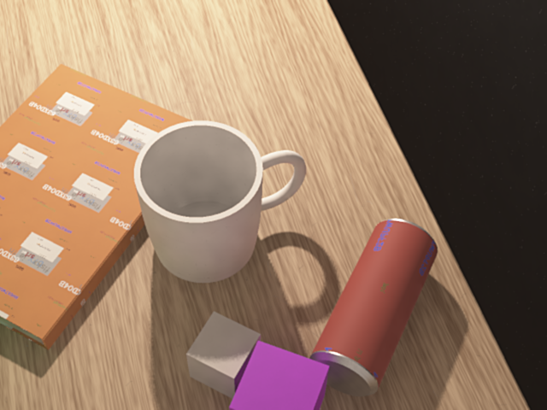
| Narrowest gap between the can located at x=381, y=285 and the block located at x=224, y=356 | 3.8 cm |
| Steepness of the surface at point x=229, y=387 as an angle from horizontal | 90 deg |
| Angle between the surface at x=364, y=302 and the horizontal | 12 deg |
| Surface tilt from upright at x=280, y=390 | 90 deg |
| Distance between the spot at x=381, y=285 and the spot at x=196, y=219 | 14.4 cm |
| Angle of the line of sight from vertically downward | 35 deg |
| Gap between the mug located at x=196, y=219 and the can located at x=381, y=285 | 6.8 cm |
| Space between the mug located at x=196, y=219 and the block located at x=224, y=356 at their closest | 4.3 cm |
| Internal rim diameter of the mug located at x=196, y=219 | 8.6 cm |
